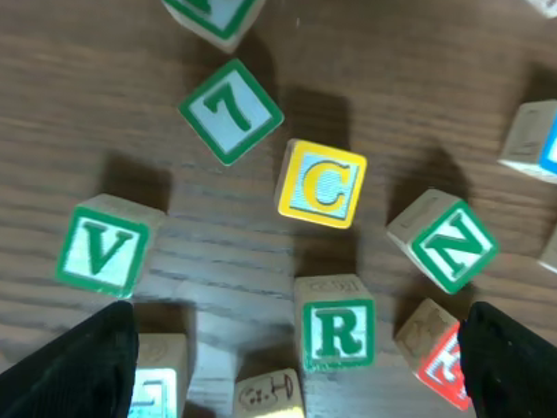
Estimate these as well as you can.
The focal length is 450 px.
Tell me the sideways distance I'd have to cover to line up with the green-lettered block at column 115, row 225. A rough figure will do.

left 7cm

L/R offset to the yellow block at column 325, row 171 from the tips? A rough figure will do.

right 1cm

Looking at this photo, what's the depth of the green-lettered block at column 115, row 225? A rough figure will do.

approximately 17cm

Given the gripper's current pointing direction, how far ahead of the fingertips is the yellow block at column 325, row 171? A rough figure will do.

approximately 8cm

